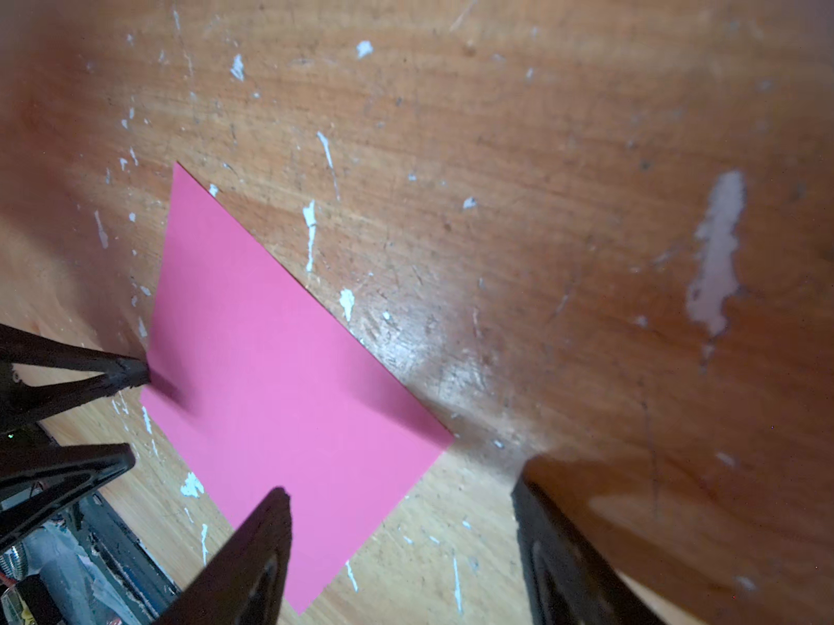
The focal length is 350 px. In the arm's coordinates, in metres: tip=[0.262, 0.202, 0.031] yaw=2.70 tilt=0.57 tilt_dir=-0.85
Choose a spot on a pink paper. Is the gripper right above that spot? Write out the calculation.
Pink paper: pixel (291, 413)
Where the gripper would land: (435, 465)
Error right in the image ≈ -0.064 m
Error up in the image ≈ -0.001 m
Image right, in the arm's axes = (cos(yaw), sin(yaw)) = (cos(2.70), sin(2.70)) = (-0.904, 0.427)
Image up, in the arm's axes = (-sin(yaw), cos(yaw)) = (-0.427, -0.904)
Move = error right × image right + error up × image up = -0.064 × (-0.904, 0.427) + (-0.001) × (-0.427, -0.904) = (0.058, -0.026) m
New position = tip + move = (0.262, 0.202) + (0.058, -0.026) = (0.320, 0.176) m
Length of the move = √(0.058² + (-0.026)²) = 0.064 m
Lined up (within 0.02 m)? 0.064 ≥ 0.02, so no
